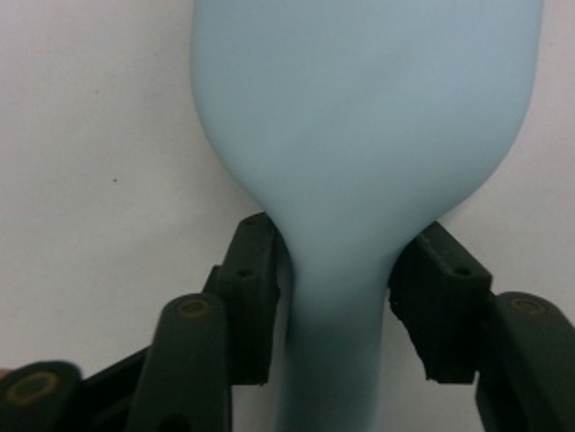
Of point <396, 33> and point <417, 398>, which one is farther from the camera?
Point <417, 398>
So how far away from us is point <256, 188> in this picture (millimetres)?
Around 77 millimetres
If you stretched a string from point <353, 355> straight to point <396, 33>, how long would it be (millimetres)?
Around 65 millimetres
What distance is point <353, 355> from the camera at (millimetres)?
Around 84 millimetres
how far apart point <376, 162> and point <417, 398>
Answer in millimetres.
Around 74 millimetres
